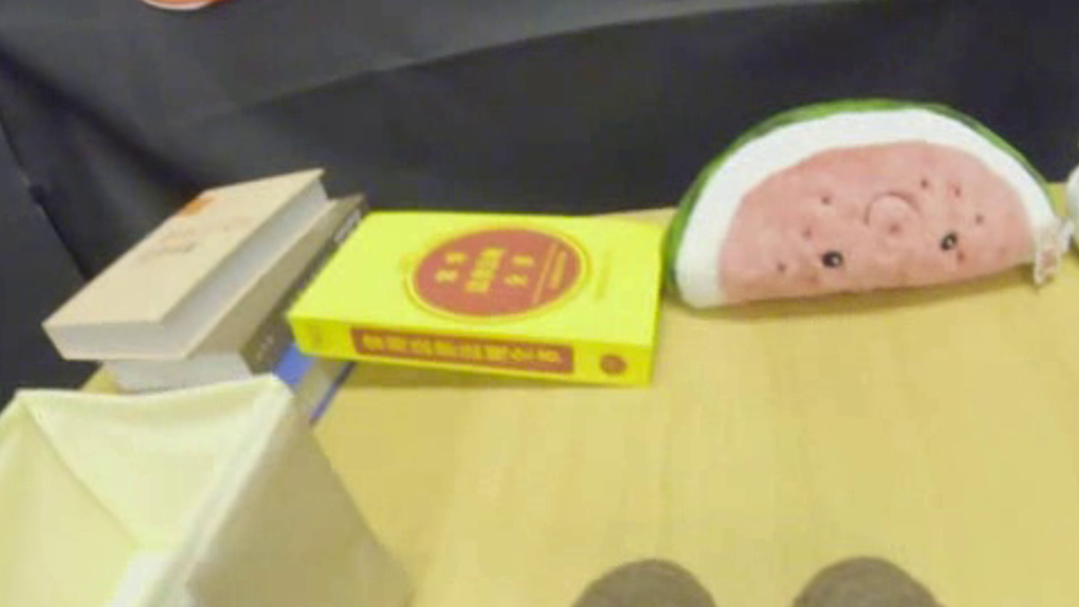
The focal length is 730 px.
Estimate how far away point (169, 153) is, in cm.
90.4
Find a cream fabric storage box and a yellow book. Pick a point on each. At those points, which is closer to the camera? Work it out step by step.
Cream fabric storage box: at (187, 589), depth: about 20.0 cm
Yellow book: at (509, 294), depth: about 51.4 cm
Compare the depths: 20.0 < 51.4
Closer: cream fabric storage box
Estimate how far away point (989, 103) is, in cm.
62.1
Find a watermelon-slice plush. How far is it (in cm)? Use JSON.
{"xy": [873, 198], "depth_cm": 43.5}
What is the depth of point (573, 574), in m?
0.351
